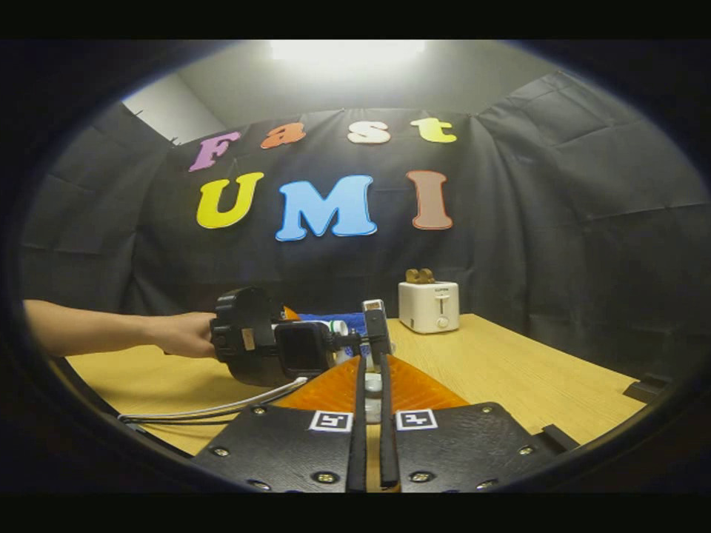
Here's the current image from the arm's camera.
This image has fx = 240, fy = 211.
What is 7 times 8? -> 7 times 8 is 56.
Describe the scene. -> A fisheye view shows a wooden table in front of black cloth, with colorful letters hung on the cloth. A person's arm reaches in from the left, holding a black device. A white appliance sits on the table, and a black gripper with printed markers is in the foreground.
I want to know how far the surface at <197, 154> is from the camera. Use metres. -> It's 0.935 m away.
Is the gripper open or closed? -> Nearly or fully closed
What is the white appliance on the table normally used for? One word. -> Toasting
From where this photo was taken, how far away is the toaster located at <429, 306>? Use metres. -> Close to 0.552 m.
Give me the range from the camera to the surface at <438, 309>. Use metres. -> Depth: 0.549 m.
